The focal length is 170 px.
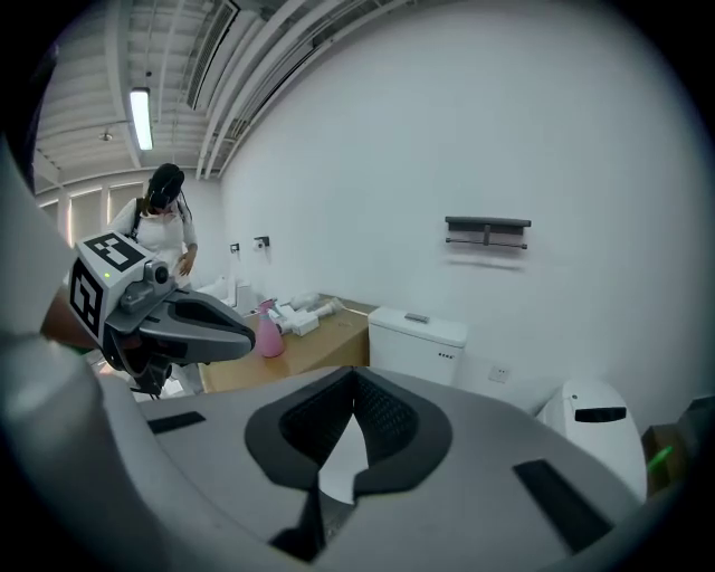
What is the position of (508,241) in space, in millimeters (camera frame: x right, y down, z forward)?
(568, -153, 494)

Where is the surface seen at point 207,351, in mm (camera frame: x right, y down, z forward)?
(-121, 56, 106)

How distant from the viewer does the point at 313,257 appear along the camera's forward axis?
1.186 meters

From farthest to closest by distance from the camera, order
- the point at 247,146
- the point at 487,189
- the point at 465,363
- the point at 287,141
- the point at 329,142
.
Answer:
the point at 247,146, the point at 287,141, the point at 329,142, the point at 465,363, the point at 487,189

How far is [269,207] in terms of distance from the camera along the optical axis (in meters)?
1.463

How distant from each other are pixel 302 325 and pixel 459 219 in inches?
29.18

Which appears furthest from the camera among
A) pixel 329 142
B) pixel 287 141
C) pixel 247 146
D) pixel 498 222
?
pixel 247 146

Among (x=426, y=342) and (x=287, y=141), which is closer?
(x=426, y=342)

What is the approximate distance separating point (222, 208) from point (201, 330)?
3.924 metres

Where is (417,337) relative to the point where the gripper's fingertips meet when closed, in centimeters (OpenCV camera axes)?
(21.1, 13.1, 42.6)

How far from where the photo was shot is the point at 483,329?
60.9 cm

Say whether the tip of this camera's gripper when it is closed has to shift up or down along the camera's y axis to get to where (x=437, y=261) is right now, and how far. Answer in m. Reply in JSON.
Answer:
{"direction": "up", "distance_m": 0.144}

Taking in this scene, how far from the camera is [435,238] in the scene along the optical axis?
26.45 inches

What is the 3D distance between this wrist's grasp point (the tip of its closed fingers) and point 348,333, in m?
0.613

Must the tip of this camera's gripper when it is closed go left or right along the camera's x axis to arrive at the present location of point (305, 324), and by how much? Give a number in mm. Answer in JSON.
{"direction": "left", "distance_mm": 215}

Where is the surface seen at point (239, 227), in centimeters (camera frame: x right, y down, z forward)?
(-170.1, -81.4, 212.4)

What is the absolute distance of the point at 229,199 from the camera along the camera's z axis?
91.36 inches

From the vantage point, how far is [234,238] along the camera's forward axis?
2377 millimetres

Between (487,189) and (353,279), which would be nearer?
(487,189)

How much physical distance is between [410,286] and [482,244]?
363 mm

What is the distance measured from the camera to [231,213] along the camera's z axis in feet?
7.592

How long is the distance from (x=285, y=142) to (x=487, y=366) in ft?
6.847

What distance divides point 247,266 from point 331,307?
1910mm

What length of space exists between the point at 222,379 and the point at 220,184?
405.3 centimetres

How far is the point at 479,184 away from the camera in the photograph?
0.512 metres

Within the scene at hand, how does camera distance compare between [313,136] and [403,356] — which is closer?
[403,356]

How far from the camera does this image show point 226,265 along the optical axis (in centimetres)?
296.1
